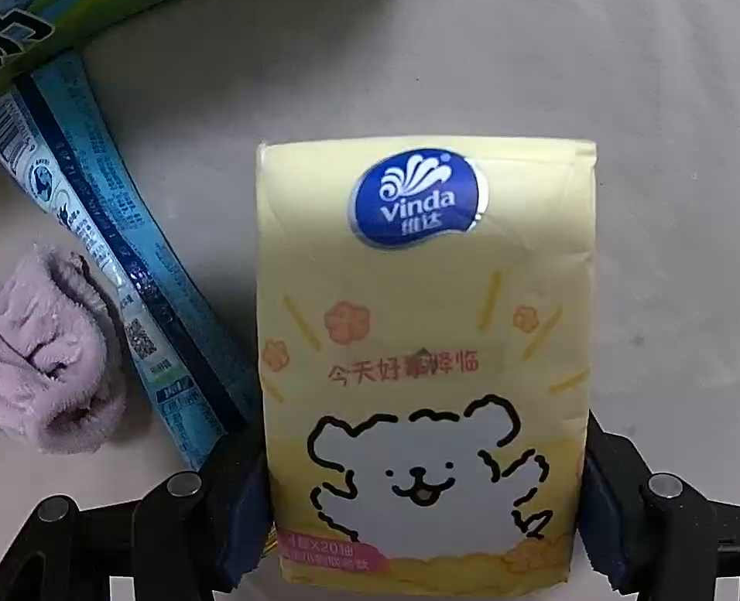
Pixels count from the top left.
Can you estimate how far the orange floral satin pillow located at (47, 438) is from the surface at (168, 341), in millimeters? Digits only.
no orange floral satin pillow visible
Where in the image can you see the blue snack packet?
(108, 238)
